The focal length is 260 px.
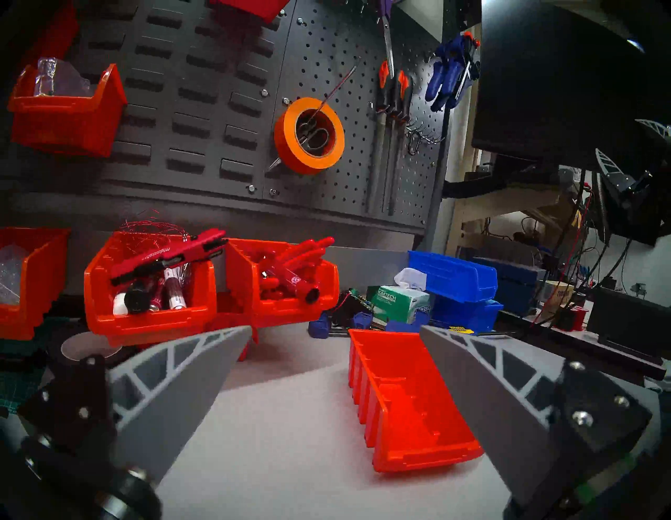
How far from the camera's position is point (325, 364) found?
1.207 ft

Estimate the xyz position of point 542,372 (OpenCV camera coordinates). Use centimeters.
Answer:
(5.7, 3.1, 6.1)

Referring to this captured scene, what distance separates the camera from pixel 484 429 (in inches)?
2.67

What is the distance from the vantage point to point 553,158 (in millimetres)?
389

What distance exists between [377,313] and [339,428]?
34.3 cm

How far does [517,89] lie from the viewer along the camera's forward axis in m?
0.386

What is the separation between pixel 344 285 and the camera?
1.689ft

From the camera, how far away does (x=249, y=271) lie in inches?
9.81

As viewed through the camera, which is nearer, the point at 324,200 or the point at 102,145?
the point at 102,145

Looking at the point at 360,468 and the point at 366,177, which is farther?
the point at 366,177

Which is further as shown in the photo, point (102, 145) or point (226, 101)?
point (226, 101)

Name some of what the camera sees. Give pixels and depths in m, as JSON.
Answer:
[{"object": "storage box", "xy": [410, 403], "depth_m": 0.301}]

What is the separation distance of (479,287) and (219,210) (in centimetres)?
52.6

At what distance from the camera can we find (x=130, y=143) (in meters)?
0.285

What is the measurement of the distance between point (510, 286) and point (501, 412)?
831 millimetres

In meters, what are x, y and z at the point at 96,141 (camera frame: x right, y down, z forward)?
(-0.228, -0.115, 0.195)

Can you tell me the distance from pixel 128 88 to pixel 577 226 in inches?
59.04

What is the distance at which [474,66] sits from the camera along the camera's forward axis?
474 millimetres
